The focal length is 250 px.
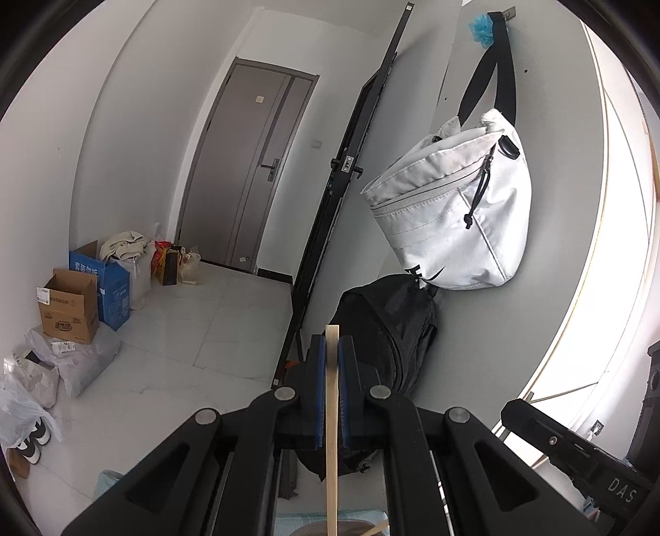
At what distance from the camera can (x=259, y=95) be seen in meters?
1.793

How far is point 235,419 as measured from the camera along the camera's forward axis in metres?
0.070

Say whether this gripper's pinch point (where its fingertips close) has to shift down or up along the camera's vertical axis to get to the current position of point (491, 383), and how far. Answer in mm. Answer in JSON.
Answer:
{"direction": "down", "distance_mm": 107}

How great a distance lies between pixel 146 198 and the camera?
1398mm

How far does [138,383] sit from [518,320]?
46.57 inches

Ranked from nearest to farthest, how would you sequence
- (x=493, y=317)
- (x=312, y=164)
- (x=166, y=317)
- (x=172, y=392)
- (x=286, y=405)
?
(x=286, y=405) < (x=493, y=317) < (x=172, y=392) < (x=166, y=317) < (x=312, y=164)

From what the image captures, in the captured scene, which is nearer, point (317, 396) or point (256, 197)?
point (317, 396)

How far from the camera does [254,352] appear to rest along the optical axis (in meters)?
1.272

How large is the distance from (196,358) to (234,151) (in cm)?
178.9

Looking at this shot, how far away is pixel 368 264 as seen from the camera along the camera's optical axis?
0.821m

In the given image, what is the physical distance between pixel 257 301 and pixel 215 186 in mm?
1147

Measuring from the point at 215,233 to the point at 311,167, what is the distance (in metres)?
1.075

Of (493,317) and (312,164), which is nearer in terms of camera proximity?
(493,317)

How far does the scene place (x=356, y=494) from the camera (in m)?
0.472

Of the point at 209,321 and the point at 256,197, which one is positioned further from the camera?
the point at 256,197

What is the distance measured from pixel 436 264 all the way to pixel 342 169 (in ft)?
1.891

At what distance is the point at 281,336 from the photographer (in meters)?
1.521

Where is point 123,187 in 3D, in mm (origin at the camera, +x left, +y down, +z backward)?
(1214, -557, -1055)

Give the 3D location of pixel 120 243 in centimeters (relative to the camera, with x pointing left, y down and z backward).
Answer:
(105.0, -19.4, -95.0)

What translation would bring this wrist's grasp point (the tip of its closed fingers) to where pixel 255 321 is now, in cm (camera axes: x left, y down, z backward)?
(47.3, 22.3, -144.3)

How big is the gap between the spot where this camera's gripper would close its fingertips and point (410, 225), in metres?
0.208

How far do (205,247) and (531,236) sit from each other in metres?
2.455

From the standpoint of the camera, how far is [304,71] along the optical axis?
68.87 inches

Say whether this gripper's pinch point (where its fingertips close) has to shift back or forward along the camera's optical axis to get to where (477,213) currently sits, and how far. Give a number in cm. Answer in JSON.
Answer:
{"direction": "forward", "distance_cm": 13.3}

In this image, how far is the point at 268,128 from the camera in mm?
1932

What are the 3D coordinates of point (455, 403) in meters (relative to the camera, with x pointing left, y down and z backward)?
(-0.198, 0.191, -0.331)

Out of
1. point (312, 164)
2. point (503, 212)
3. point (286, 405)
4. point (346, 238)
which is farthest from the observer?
point (312, 164)
